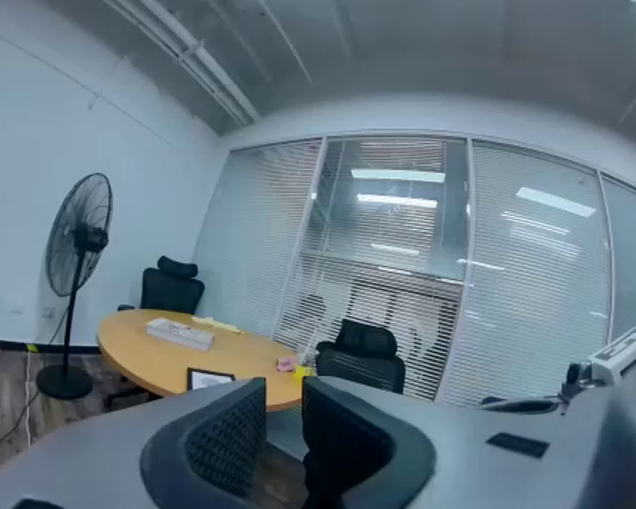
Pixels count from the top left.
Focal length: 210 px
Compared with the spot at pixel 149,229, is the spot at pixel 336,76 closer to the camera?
No
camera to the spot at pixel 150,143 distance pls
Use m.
1.51
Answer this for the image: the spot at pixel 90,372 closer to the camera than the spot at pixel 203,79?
Yes
